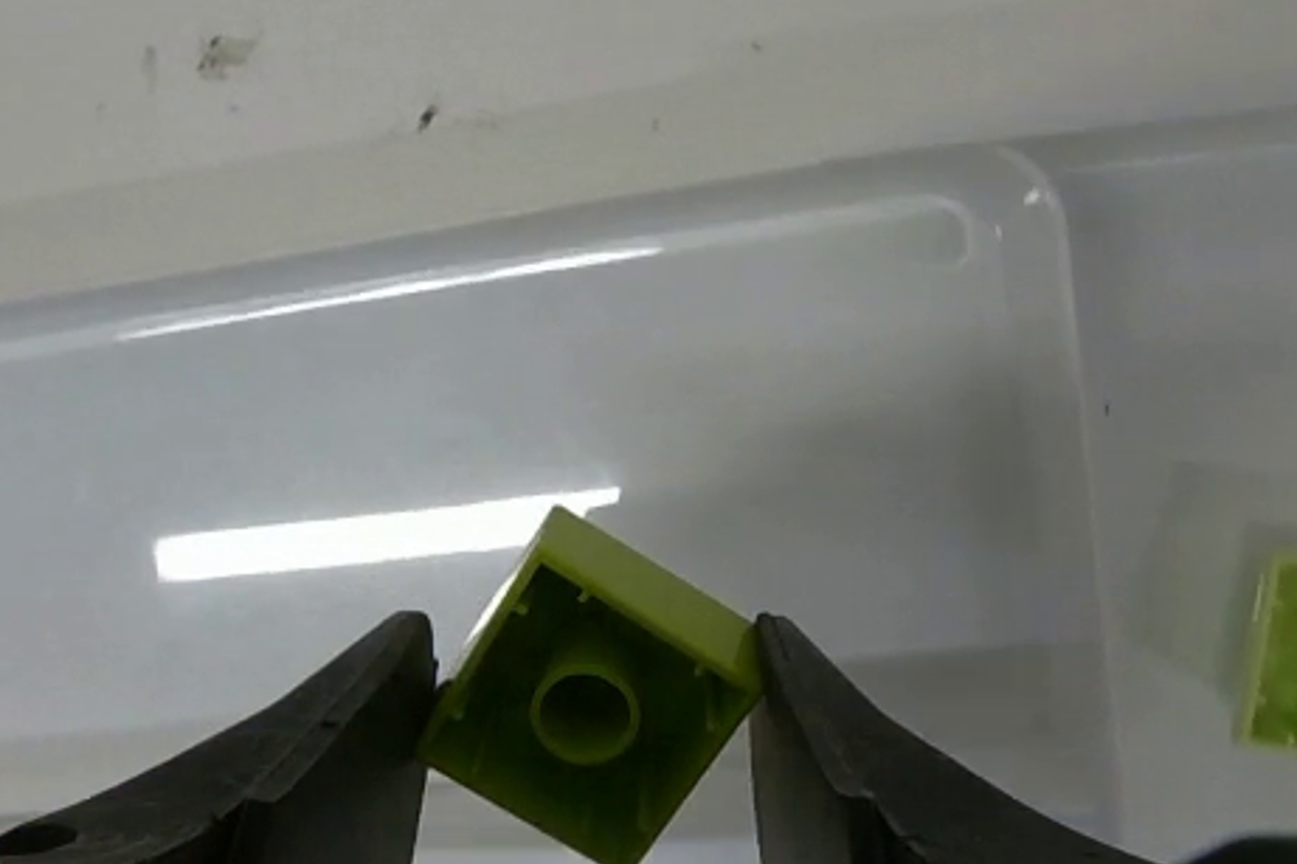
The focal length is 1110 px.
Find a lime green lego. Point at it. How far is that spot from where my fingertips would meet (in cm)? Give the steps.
Where the fingertips would meet: at (589, 640), depth ≈ 14.9 cm
Lime green lego: at (603, 682), depth ≈ 14.1 cm
Ahead = object depth - fingertip depth = 14.1 - 14.9 = -0.8 cm
Right of the fingertips ≈ 0.2 cm
Down from the fingertips ≈ 0.4 cm
Distance = √(ahead² + right² + down²) = √((-0.8)² + 0.2² + 0.4²) = 0.9 cm
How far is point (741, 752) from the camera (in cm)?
20.7
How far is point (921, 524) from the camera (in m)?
0.199
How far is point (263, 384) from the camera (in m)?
0.213
